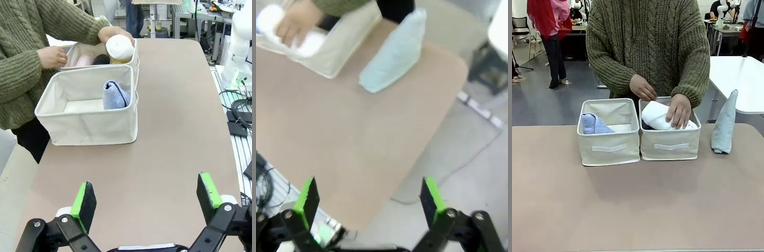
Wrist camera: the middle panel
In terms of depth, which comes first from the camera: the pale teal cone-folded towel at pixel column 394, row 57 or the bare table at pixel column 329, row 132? The pale teal cone-folded towel.
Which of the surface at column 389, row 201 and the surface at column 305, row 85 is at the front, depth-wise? The surface at column 305, row 85.
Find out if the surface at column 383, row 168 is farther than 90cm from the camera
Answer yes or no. No.
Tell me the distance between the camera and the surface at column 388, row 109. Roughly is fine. Approximately 52cm.
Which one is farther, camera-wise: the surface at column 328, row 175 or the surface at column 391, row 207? The surface at column 391, row 207.
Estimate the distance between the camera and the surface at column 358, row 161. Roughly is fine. Approximately 51cm.
